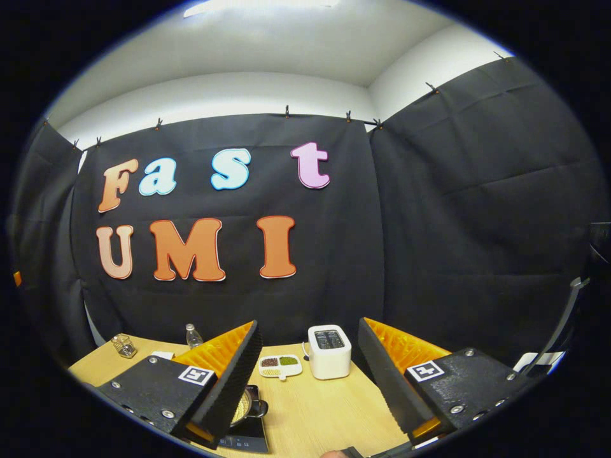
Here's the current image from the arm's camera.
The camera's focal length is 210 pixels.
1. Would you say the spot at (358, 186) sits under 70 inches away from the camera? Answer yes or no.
yes
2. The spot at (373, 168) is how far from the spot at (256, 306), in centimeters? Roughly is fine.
about 101 centimeters
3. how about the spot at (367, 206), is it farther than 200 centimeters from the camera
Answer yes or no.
no
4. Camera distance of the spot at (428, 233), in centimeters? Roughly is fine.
about 79 centimeters
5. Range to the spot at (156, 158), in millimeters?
about 788 millimeters
